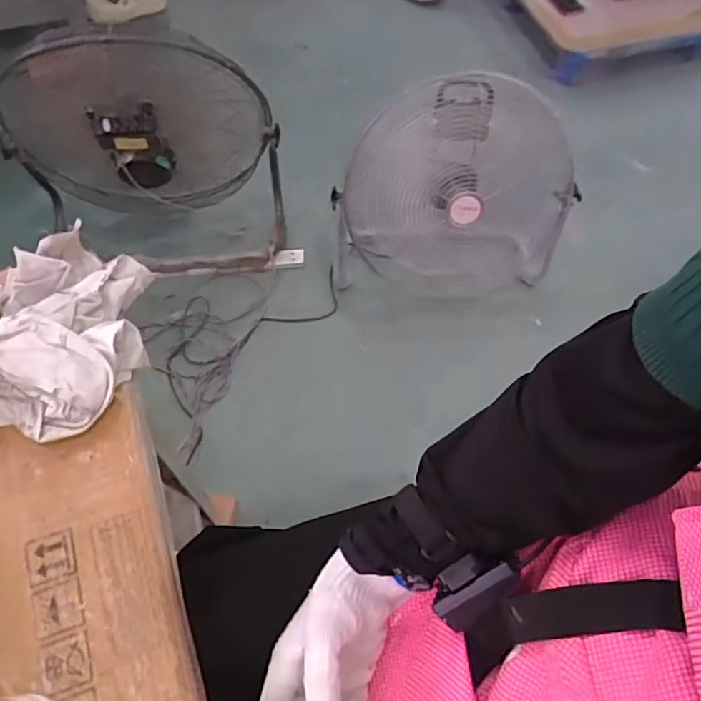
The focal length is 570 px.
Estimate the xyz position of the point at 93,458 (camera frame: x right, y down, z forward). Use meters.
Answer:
(-0.201, 0.085, 0.447)

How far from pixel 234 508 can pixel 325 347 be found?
16.84 inches

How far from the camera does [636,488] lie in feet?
1.16

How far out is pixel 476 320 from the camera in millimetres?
1348

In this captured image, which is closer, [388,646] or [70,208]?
[388,646]

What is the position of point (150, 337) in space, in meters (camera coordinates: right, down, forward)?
(-0.476, -0.030, 1.360)

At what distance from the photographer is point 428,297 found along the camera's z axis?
4.318 feet

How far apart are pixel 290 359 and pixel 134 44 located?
70.4 centimetres

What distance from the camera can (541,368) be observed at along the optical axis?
407 mm

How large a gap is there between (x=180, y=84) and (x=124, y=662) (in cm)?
111.8

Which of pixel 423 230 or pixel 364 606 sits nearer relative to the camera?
pixel 364 606

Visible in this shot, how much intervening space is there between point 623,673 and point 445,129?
999mm

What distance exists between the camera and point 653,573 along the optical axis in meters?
0.37

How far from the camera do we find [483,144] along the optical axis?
3.715 feet

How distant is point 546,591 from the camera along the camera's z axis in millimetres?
393

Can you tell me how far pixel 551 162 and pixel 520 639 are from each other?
0.98m

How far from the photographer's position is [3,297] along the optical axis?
48.9 centimetres

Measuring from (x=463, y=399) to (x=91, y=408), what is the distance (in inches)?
39.44

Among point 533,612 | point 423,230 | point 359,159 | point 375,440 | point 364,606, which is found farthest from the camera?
point 423,230

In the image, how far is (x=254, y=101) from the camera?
130.3 centimetres

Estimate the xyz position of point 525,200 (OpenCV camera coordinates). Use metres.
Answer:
(0.360, -0.309, 1.177)

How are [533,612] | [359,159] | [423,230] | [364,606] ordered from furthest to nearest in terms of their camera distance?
[423,230] → [359,159] → [364,606] → [533,612]

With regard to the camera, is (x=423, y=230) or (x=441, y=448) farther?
(x=423, y=230)
